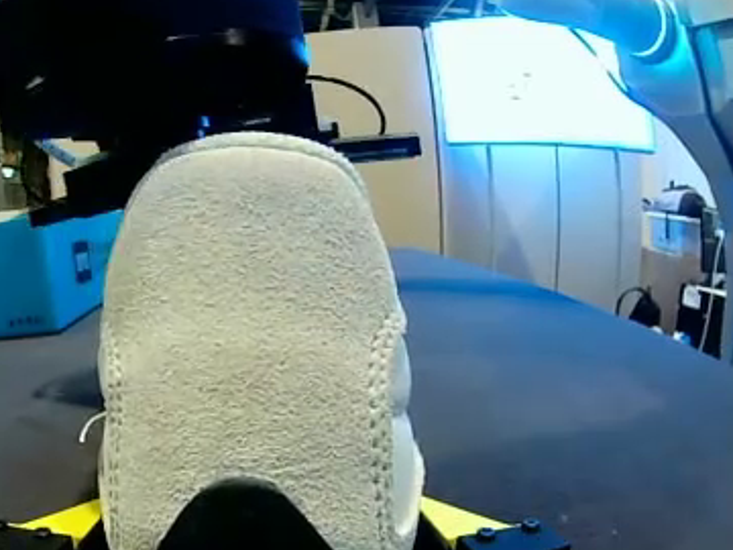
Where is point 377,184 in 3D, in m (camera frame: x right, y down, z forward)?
(0.072, -0.485, 2.288)

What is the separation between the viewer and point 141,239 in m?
0.076

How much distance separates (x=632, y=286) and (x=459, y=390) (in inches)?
107.38

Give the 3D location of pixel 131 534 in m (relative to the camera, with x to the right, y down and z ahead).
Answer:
(-0.044, 0.050, 0.063)

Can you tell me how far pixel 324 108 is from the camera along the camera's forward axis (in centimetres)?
223.2

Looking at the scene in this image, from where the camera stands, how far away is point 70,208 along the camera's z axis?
4.78 inches

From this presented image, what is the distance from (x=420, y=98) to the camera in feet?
7.246

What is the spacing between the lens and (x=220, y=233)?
0.077 meters

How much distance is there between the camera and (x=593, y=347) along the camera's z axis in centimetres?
34.3

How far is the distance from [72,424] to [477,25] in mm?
2286

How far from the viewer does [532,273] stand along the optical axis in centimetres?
247.4

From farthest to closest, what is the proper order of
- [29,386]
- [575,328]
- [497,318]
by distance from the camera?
[497,318]
[575,328]
[29,386]

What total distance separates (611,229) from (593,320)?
237.7 centimetres

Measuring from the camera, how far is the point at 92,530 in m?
0.070

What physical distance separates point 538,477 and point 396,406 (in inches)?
4.95

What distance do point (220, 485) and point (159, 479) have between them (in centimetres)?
1.3

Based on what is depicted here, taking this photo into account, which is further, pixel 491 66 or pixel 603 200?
pixel 603 200

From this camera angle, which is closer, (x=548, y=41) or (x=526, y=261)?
(x=548, y=41)

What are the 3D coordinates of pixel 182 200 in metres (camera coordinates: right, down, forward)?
(-0.035, -0.015, 0.077)

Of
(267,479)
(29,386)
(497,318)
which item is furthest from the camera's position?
(497,318)

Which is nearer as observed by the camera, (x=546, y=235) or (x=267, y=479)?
(x=267, y=479)

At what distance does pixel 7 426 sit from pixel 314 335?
243mm

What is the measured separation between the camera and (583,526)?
0.432 feet
